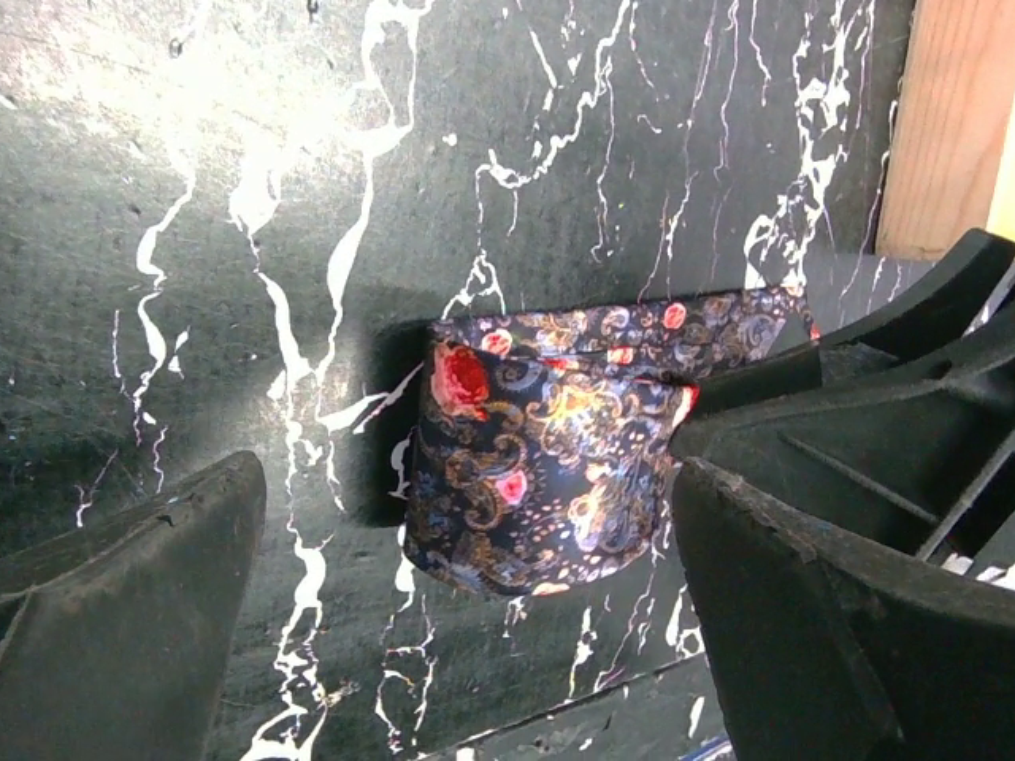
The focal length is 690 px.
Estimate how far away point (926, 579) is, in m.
0.08
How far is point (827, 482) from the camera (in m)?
0.21
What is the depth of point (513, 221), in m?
0.21
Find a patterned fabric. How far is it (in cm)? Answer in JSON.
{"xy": [557, 389], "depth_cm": 17.7}
